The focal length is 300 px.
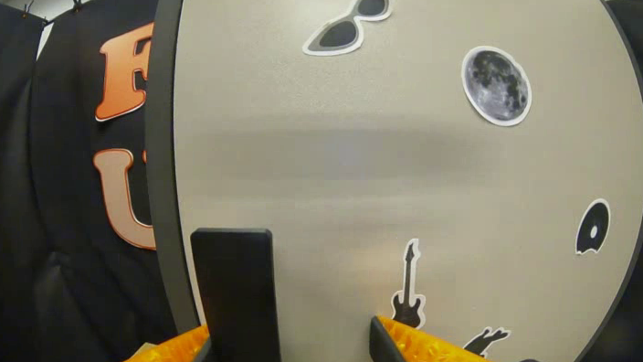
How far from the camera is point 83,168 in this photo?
67.8 cm

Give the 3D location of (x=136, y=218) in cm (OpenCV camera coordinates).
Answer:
(-49.8, 10.8, 69.4)

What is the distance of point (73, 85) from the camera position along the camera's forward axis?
0.657 metres

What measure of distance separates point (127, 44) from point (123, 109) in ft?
0.801

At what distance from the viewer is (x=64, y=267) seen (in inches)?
25.78

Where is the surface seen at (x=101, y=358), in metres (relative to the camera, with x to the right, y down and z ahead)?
(-0.773, 0.712, 0.653)

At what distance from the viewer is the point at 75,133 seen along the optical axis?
668 mm

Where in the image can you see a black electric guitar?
(408, 288)

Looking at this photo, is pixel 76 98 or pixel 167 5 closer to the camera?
pixel 167 5

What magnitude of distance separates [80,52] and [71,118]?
0.270 meters

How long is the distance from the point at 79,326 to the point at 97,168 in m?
0.622

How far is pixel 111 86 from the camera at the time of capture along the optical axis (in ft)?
2.184

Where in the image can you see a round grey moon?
[496, 86]

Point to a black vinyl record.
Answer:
[593, 227]

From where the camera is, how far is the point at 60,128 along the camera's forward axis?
65.8 centimetres

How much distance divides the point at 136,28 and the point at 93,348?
3.979ft

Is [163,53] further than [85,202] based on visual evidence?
No

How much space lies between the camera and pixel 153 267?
71.4 centimetres

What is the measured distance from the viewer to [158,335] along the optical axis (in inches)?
29.39
